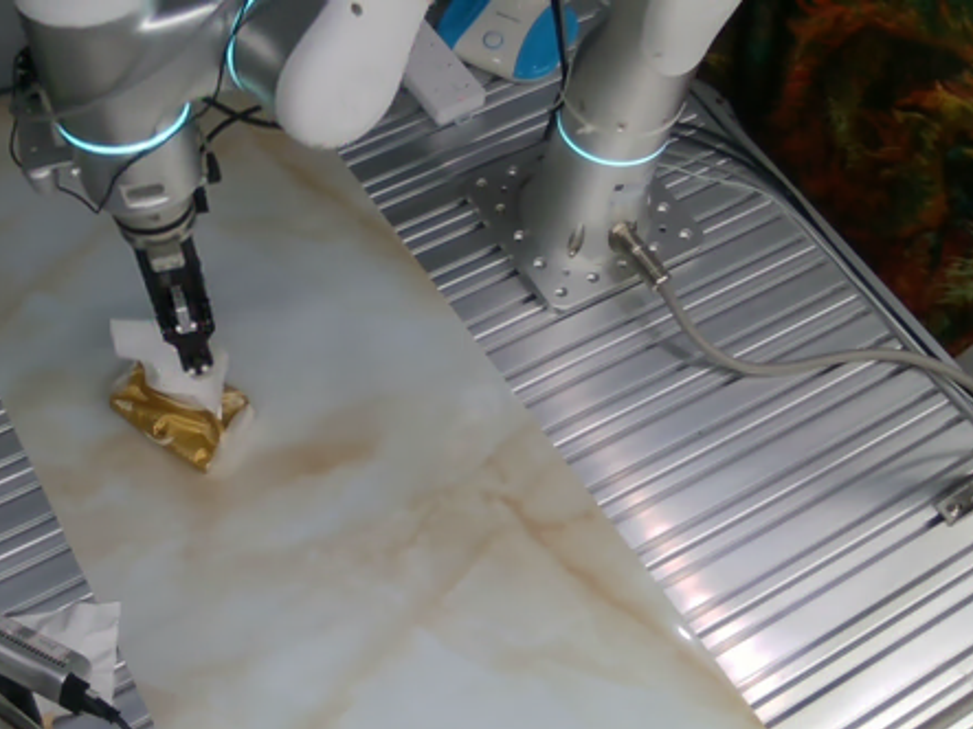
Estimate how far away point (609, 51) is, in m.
0.976
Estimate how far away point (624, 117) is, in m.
1.026
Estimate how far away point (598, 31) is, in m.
0.981
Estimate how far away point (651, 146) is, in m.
1.077
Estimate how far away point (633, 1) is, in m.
0.906
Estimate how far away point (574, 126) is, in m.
1.071
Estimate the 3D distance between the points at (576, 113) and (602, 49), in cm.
8.6
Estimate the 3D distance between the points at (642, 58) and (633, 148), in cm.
12.8
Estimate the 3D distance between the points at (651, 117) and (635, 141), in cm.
3.4
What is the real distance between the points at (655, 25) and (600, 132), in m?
0.159
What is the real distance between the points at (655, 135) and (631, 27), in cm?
15.7
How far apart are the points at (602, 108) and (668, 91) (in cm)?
6.5
